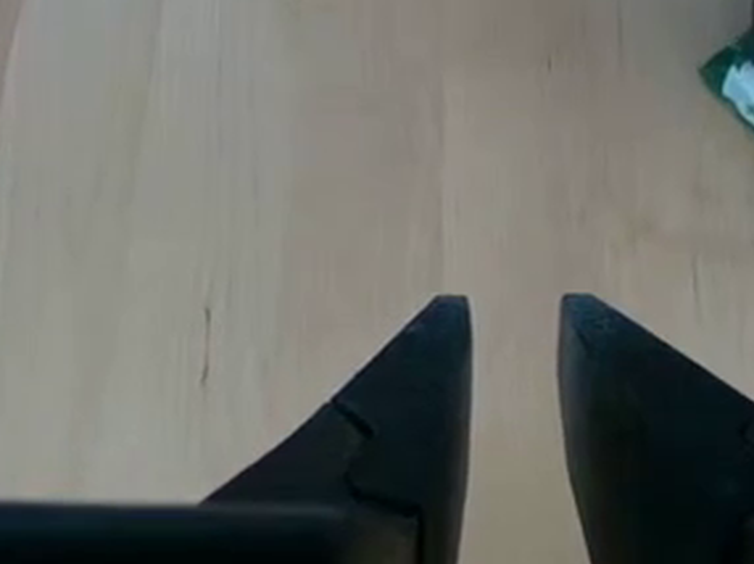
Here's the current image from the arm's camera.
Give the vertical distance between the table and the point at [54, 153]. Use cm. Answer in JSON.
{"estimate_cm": 0.0}
